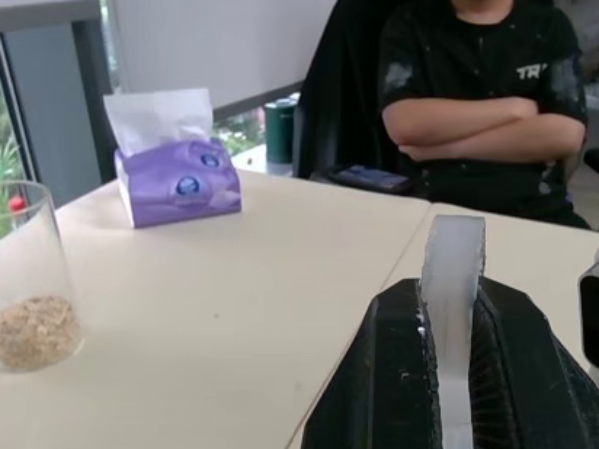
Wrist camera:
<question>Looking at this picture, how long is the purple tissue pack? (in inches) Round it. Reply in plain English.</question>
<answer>The estimate for the length of the purple tissue pack is 5 inches.</answer>
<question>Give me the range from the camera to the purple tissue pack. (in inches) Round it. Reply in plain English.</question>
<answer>The depth at the purple tissue pack is 24 inches.</answer>
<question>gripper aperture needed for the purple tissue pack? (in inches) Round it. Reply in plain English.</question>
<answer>The real-world width of the purple tissue pack is close to 3 inches.</answer>
